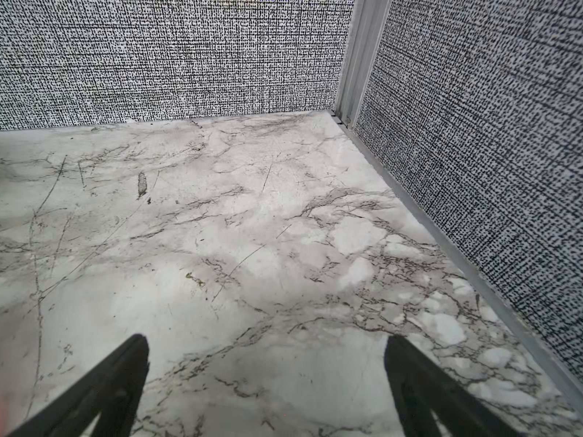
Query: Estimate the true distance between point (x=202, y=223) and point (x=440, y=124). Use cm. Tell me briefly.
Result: Point (x=202, y=223) and point (x=440, y=124) are 31.1 cm apart.
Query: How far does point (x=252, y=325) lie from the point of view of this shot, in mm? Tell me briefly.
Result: Point (x=252, y=325) sits 181 mm from the camera.
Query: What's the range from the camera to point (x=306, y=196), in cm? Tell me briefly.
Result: The distance between the lens and point (x=306, y=196) is 28.7 cm.
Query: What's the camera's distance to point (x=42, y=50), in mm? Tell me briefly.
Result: From the viewpoint of this photo, point (x=42, y=50) is 288 mm away.
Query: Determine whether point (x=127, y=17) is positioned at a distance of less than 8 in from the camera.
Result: No.
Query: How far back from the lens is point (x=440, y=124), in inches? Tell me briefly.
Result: Point (x=440, y=124) lies at roughly 12.8 in from the camera.
